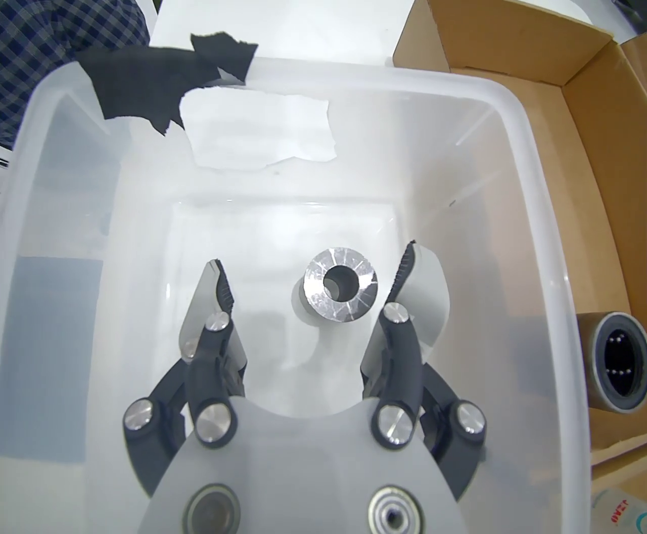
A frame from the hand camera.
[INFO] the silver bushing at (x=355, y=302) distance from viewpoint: 11.9 centimetres.
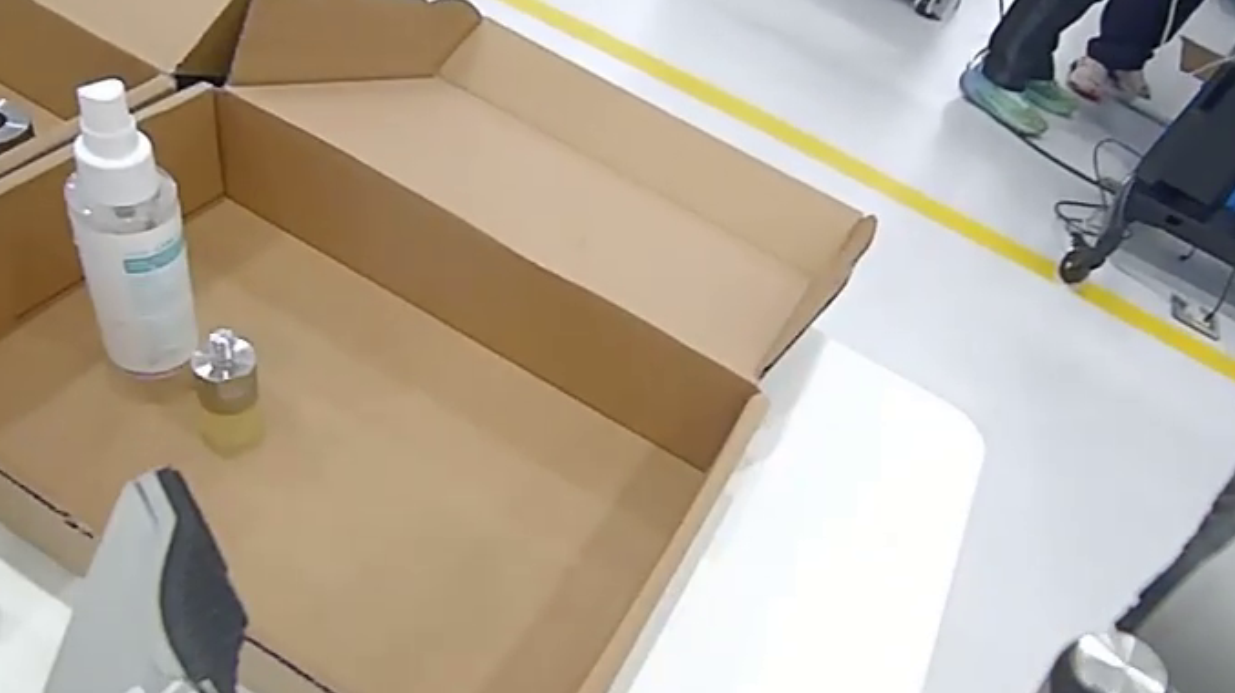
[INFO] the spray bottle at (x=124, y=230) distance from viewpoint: 33.8 centimetres.
